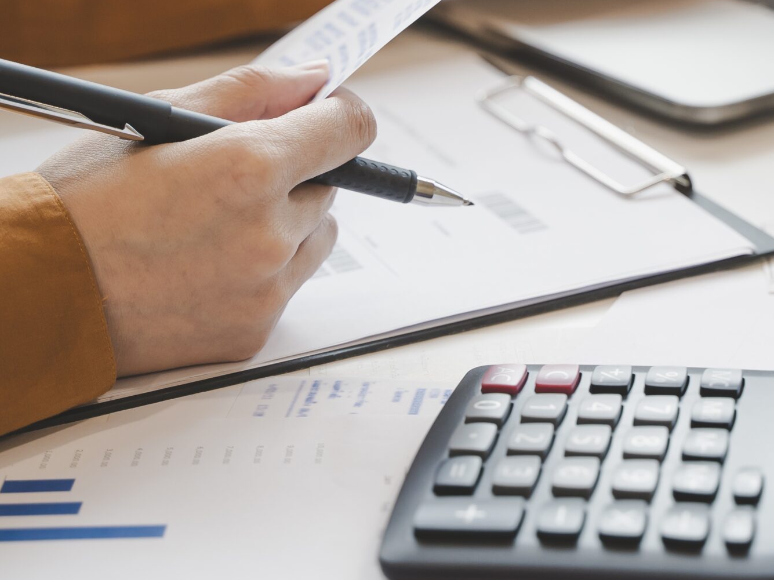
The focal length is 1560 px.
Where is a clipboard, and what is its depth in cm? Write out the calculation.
Location: (587, 176)
Edge pixels: (35, 425), (676, 164)
Apparent size = √((676 − 35)² + (425 − 164)²) = 692 px
Physical size ≈ 23.6 cm
Distance from the camera = focal length × physical size ÷ apparent size = 1560 × 23.6 ÷ 692 = 53.2 cm
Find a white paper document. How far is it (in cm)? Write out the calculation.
Location: (479, 241)
Edge pixels: (105, 397), (701, 205)
Apparent size = √((701 − 105)² + (397 − 205)²) = 626 px
Physical size ≈ 19.8 cm
Distance from the camera = focal length × physical size ÷ apparent size = 1560 × 19.8 ÷ 626 = 49.3 cm
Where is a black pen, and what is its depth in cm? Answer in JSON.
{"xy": [161, 124], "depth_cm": 43.8}
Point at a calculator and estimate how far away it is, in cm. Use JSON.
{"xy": [722, 481], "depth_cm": 36.8}
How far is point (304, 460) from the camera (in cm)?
40.4
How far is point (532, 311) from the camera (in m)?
0.457
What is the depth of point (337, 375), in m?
0.437
